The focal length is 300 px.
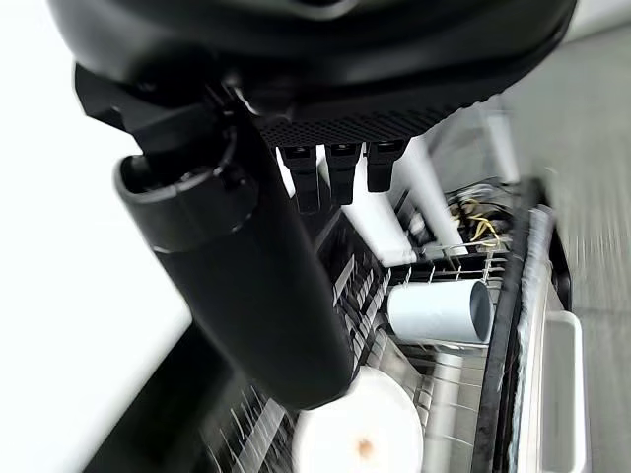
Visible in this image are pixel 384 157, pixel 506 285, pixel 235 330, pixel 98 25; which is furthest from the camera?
pixel 506 285

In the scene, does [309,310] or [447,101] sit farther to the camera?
[309,310]

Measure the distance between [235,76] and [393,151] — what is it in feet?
0.311

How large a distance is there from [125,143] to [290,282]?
1.193 ft

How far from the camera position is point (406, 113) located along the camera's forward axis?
2.54 inches

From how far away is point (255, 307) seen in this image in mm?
71

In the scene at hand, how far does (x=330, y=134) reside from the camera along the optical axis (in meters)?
0.086

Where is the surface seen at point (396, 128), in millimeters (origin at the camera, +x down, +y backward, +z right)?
(-31, -79, 22)

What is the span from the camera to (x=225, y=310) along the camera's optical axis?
0.069 metres

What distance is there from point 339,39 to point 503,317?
0.247 m

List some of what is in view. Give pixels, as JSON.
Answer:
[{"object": "cup", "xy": [439, 310]}]

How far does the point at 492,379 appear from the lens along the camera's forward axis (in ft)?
0.664

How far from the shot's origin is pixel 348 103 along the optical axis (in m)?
0.057

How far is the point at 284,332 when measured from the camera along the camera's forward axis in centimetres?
7.7

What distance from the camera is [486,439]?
177 millimetres

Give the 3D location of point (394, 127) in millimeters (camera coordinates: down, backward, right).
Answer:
(-31, -78, 21)

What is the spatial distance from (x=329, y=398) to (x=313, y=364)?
0.059ft

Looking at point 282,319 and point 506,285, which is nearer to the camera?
point 282,319
